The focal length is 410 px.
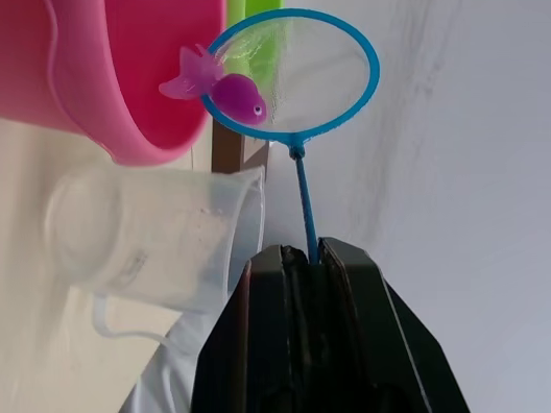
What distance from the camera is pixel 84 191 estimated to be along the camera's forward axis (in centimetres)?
23.8

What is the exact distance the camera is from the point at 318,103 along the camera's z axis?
173 mm

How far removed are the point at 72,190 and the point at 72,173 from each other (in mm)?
13

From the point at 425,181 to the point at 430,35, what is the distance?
0.25m

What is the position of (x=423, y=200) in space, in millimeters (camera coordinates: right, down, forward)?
(282, -11, 784)

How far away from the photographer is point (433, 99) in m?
0.72

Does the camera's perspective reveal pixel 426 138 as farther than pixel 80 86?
Yes

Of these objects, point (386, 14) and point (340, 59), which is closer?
point (340, 59)

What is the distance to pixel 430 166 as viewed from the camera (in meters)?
0.76

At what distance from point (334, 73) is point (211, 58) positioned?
5.3 centimetres

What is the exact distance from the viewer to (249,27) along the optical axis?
0.600 ft

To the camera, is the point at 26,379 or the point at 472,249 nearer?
the point at 26,379

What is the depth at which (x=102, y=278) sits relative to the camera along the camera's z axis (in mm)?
242

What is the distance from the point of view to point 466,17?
26.05 inches

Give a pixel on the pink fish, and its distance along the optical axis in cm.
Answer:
(226, 90), 16.6 cm

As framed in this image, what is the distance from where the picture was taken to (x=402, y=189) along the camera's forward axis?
78.0 centimetres

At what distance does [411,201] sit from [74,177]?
66.4cm

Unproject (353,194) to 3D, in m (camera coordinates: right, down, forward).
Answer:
(0.150, -0.023, 0.792)
